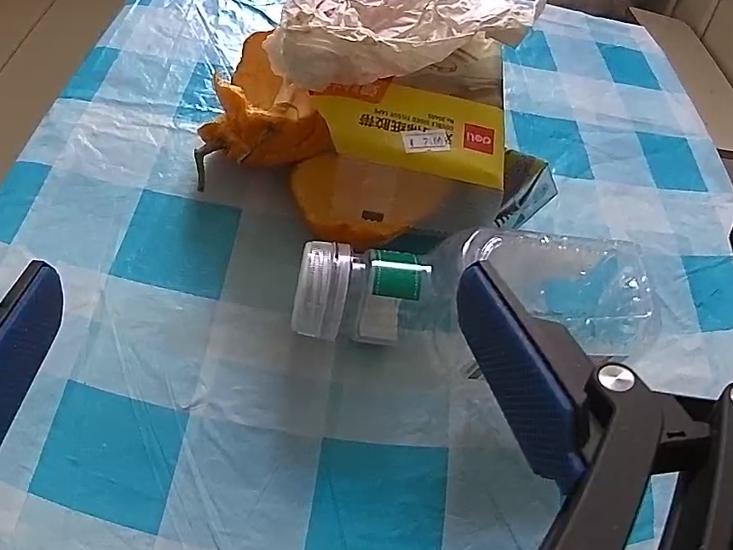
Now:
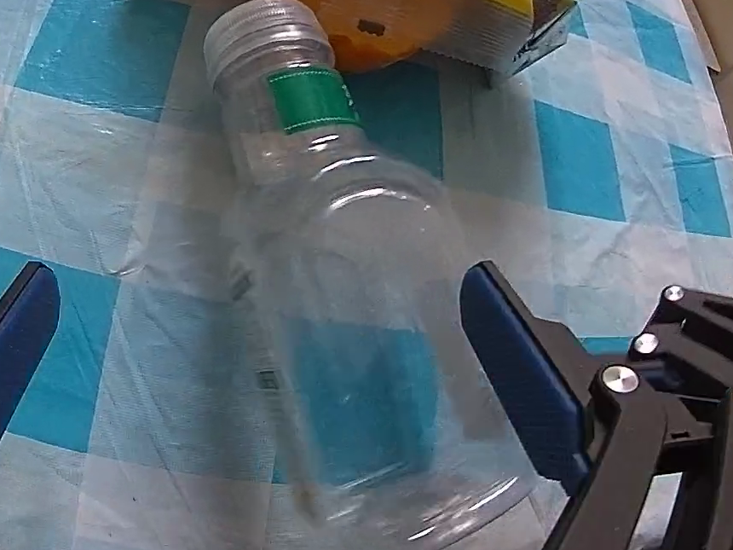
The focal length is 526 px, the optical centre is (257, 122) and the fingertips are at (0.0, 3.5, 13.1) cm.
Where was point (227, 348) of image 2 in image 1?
[270, 463]
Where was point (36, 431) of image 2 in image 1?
[117, 518]
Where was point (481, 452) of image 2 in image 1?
[484, 541]
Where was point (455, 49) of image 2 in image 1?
[441, 224]
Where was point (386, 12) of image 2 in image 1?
[383, 202]
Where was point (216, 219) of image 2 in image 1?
[261, 371]
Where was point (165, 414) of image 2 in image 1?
[220, 510]
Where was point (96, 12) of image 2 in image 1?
[169, 217]
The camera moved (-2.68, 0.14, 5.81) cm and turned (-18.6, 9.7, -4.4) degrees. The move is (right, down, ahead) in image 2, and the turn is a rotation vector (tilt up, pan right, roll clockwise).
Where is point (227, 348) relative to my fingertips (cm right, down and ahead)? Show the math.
Same point in image 1: (270, 463)
Lens distortion: too large to triangulate
Depth ≈ 15.0 cm
Right of the camera ≈ -0.9 cm
Down from the camera ≈ 6.9 cm
From the fingertips = (right, down, depth) - fingertips = (-0.9, 6.9, 15.0) - (0.0, 3.5, 13.1) = (-0.9, 3.4, 1.9) cm
Between the fingers? no
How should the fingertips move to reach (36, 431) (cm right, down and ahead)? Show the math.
Same point in image 1: (117, 518)
Lens distortion: too large to triangulate
Depth ≈ 12.4 cm
Right of the camera ≈ -6.4 cm
Down from the camera ≈ 9.0 cm
From the fingertips = (right, down, depth) - fingertips = (-6.4, 9.0, 12.4) - (0.0, 3.5, 13.1) = (-6.4, 5.5, -0.7) cm
Between the fingers? no
